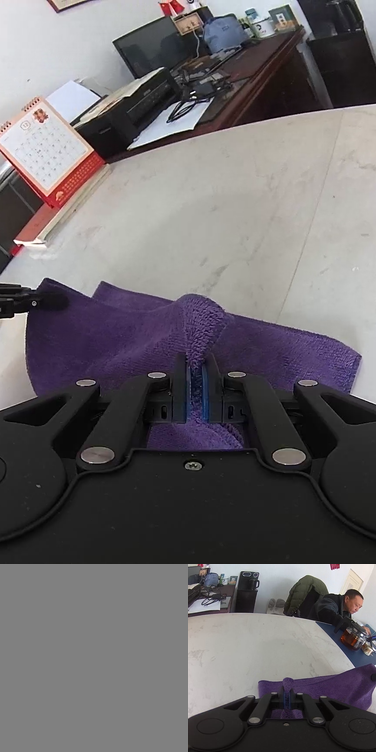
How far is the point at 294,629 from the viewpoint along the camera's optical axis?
0.461 m

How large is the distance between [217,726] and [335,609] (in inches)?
36.89

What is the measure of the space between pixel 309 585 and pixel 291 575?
769 millimetres

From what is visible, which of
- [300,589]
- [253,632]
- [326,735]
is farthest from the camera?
[300,589]

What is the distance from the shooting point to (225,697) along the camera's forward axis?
18.6 centimetres

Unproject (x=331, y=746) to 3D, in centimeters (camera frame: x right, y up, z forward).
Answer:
(2.3, -4.2, 3.4)

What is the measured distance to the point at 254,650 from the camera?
30.3cm

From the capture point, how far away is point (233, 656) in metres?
0.265

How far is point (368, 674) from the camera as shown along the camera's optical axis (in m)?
0.213

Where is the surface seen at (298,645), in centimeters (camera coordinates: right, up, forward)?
(5.8, 4.6, 38.0)

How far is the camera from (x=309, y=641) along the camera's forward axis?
418 millimetres

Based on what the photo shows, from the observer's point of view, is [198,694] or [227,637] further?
[227,637]

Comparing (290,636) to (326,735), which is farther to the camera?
(290,636)

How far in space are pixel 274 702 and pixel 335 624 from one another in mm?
776

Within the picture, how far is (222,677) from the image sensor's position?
0.213 m

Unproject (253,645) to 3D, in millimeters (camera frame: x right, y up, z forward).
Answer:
(-85, 39, 318)

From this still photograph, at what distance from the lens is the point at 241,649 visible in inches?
11.42

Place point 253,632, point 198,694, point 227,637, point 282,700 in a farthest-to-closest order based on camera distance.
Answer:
point 253,632
point 227,637
point 198,694
point 282,700

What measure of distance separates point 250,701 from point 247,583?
181.5 centimetres

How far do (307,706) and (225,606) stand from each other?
2.296 ft

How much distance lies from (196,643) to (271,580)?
1788mm

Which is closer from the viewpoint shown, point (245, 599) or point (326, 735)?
point (326, 735)

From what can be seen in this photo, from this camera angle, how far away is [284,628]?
44.5 centimetres
